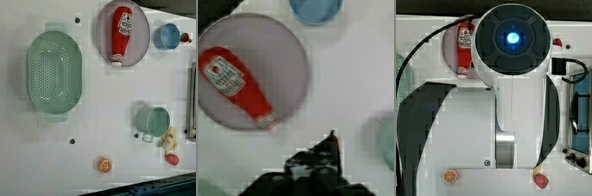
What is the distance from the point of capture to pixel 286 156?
24.65 inches

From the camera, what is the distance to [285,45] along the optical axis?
61.4 cm

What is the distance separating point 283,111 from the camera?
61.7 centimetres

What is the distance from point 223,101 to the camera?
24.80 inches

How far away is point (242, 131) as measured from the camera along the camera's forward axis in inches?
24.92

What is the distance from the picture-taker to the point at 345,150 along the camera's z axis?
614mm

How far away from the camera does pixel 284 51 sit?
0.615 metres

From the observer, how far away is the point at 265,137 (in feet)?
2.066

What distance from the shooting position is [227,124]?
2.071ft
